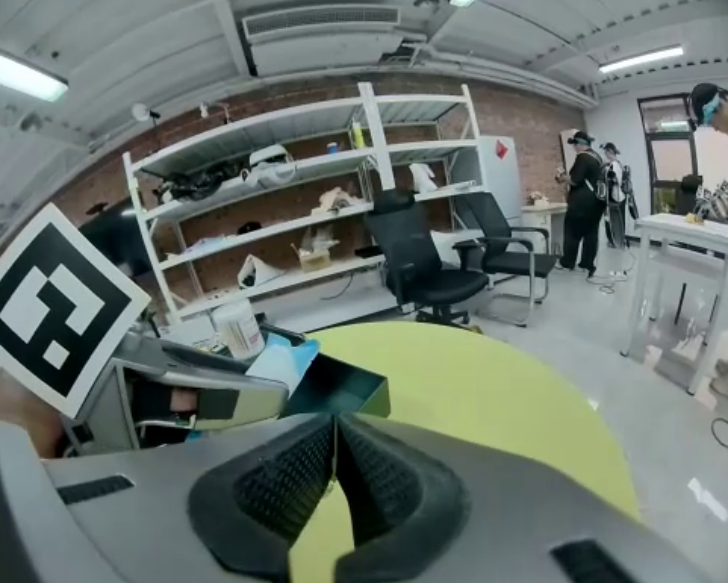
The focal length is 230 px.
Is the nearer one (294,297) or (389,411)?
(389,411)

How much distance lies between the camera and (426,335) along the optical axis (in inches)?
18.22

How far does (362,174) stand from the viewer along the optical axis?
236.1 centimetres

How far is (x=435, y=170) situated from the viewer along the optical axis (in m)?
2.563

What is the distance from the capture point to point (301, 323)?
2109 mm

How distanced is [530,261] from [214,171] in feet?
7.776

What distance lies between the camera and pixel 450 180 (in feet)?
8.430

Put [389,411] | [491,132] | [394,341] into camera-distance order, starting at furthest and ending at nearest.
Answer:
1. [491,132]
2. [394,341]
3. [389,411]

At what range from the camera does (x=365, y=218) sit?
5.757 ft

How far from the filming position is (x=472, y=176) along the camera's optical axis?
2222mm

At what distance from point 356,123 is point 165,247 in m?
2.308

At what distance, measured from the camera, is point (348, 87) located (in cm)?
209.9

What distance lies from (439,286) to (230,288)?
6.130 feet

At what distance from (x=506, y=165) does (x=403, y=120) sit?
1.217 metres

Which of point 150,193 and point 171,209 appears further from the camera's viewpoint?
point 150,193

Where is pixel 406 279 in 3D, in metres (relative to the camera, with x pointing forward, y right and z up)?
(1.532, 0.282, 0.080)

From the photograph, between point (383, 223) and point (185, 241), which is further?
point (185, 241)

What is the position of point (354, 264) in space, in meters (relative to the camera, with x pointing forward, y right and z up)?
(1.956, -0.075, 0.233)

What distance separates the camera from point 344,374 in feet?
1.007

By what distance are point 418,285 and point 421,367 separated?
1.209 meters

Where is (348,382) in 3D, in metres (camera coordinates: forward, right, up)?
(0.308, -0.019, -0.127)

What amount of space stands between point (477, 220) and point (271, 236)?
77.72 inches

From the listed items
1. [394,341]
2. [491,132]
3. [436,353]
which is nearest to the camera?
[436,353]
